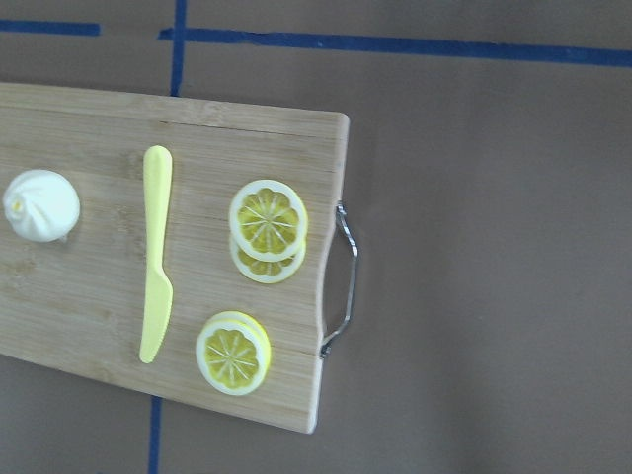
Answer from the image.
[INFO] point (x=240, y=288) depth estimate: 34.7 cm
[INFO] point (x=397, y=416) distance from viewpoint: 34.7 cm
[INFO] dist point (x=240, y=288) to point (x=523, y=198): 21.2 cm
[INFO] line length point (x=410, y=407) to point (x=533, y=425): 8.6 cm
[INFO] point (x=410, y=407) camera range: 34.4 cm
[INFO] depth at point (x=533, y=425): 32.4 cm
